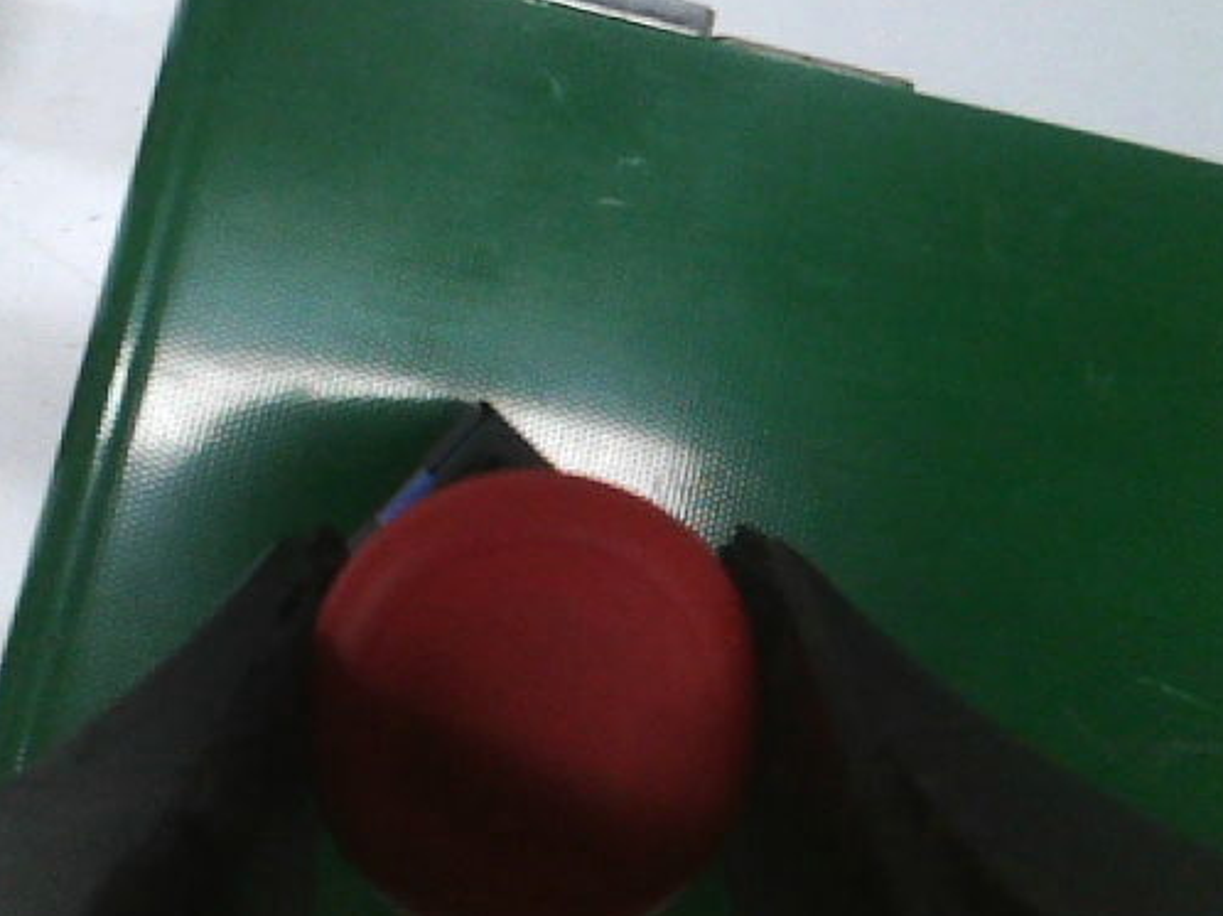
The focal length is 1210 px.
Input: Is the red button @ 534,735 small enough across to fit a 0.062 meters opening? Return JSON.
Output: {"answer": true}
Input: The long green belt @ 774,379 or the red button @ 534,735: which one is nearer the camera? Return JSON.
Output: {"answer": "red button"}
